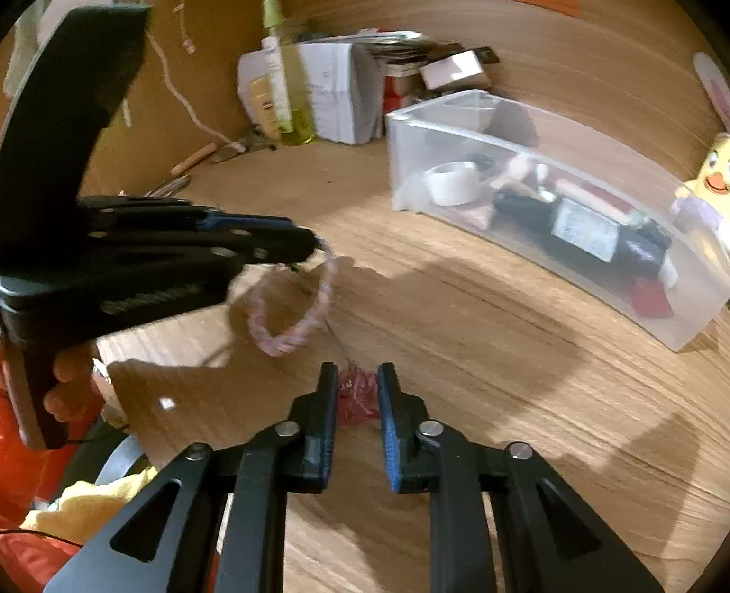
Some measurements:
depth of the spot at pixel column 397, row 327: 152 mm
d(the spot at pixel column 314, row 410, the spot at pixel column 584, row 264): 174 mm
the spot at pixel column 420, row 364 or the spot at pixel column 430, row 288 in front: The spot at pixel column 420, row 364
